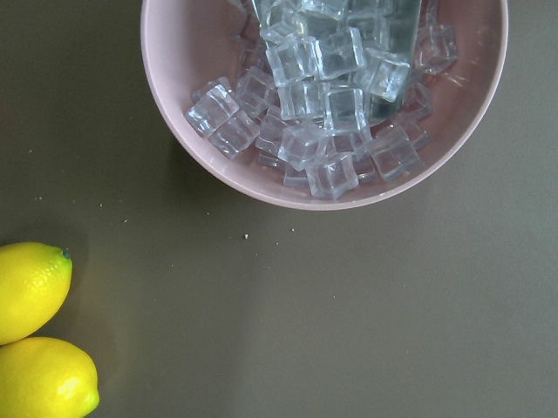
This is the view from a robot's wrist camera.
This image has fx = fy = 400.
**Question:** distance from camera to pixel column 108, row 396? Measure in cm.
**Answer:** 33.0

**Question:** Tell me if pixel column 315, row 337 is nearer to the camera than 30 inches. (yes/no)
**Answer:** Yes.

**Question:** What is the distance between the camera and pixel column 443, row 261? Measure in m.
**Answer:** 0.313

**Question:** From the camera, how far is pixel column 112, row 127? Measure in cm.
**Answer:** 32.6

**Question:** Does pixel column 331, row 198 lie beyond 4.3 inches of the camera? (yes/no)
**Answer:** Yes.

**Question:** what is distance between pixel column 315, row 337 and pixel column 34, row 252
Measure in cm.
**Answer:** 21.9

